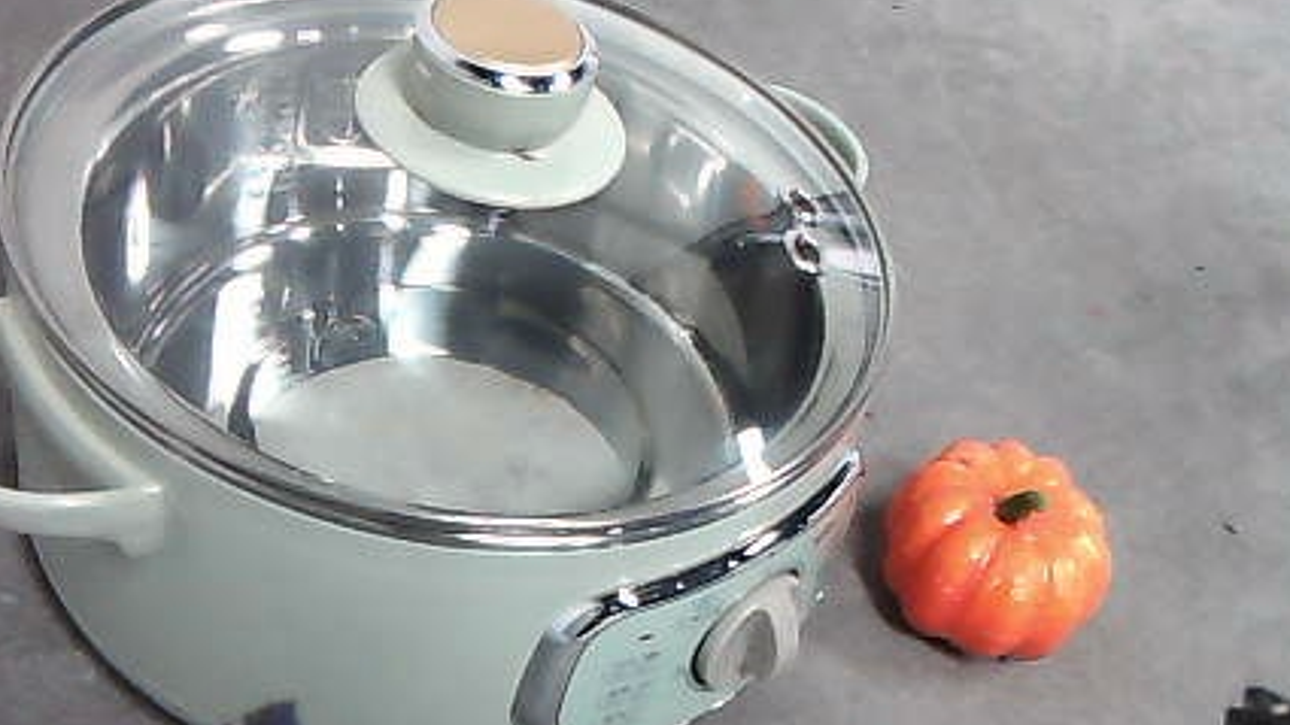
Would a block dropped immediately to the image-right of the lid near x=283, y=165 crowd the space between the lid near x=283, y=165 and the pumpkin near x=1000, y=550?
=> yes
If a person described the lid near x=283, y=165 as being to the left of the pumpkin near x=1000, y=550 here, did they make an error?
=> no
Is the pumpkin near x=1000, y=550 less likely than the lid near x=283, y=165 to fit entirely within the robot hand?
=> no
